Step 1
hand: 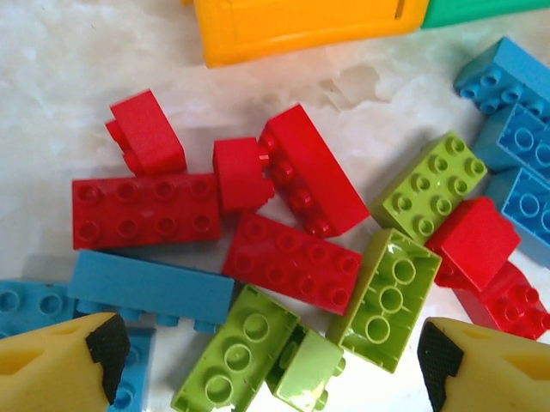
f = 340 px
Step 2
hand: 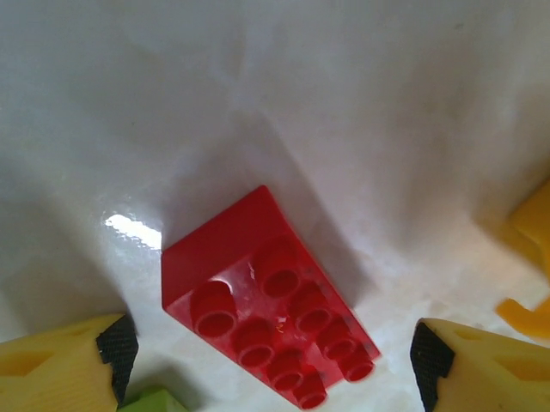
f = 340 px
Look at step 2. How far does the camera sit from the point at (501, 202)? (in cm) 11 centimeters
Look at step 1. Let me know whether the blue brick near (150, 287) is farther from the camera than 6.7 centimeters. Yes
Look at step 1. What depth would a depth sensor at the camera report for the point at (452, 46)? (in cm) 22 centimeters
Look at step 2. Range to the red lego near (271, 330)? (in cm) 8 centimeters
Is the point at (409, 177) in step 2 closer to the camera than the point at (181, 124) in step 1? Yes
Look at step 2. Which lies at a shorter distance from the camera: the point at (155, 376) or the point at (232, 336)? The point at (232, 336)
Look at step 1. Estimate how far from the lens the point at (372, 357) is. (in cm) 16 centimeters
